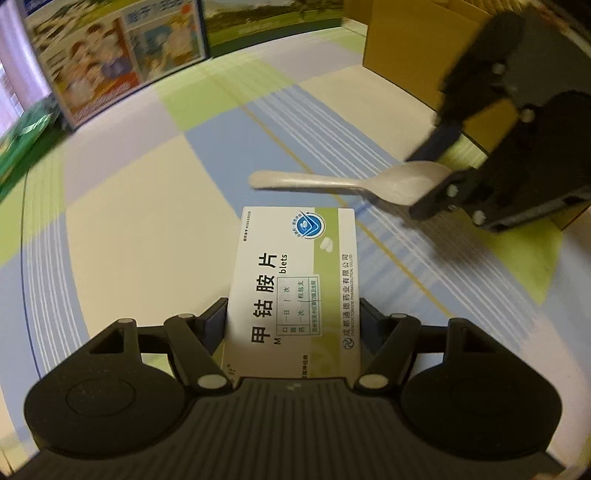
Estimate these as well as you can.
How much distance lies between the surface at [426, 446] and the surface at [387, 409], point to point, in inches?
Best guess: 0.6 inches.
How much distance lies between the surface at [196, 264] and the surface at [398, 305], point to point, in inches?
Best guess: 5.3 inches.
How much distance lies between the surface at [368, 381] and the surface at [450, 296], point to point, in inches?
Best guess: 5.4 inches.
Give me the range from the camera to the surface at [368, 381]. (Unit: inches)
2.4 inches or so.
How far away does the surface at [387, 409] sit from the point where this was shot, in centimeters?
It's 5.1 centimeters away.
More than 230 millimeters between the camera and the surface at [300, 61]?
Yep
